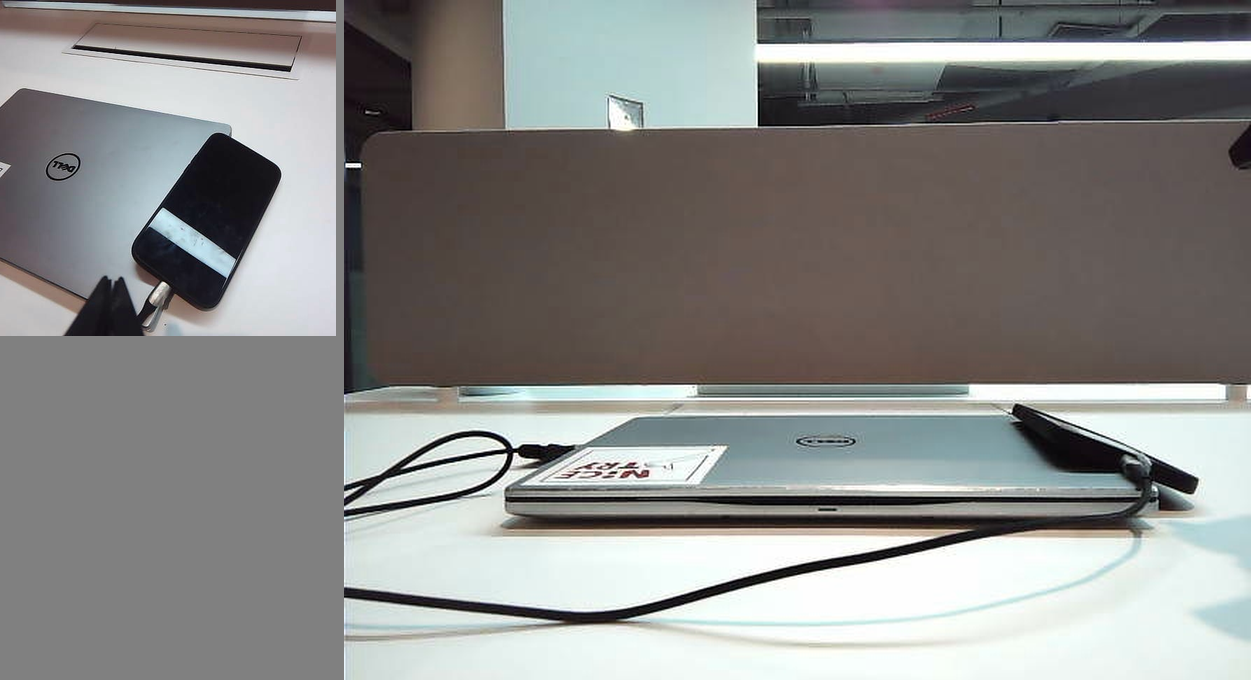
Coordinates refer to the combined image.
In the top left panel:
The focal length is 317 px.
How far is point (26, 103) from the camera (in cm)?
45.3
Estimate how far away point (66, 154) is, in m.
0.371
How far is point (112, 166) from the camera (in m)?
0.347
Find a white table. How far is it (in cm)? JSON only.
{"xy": [308, 266], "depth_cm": 26.4}
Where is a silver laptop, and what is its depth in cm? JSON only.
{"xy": [91, 182], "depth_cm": 33.7}
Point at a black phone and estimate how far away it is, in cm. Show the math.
Location: (210, 210)
Opposite edges: (167, 194), (248, 243)
Size in pixels = √((248 − 167)² + (243 − 194)²) = 95 px
Real size ≈ 8.0 cm
Depth = focal length × real size / size in pixels = 317 × 8.0 / 95 = 26.7 cm
